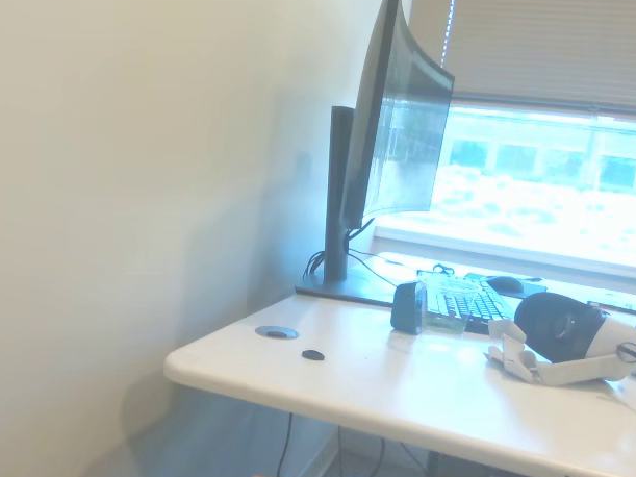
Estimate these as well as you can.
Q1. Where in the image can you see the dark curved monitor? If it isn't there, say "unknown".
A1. (x=397, y=129)

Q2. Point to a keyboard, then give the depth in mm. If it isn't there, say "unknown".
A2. (x=464, y=306), 1220 millimeters

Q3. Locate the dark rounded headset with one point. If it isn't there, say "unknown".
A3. (x=560, y=326)

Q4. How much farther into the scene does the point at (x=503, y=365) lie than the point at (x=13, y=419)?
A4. approximately 276 millimeters

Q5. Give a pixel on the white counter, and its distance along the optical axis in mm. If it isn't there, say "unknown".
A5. (x=324, y=376), 815 millimeters

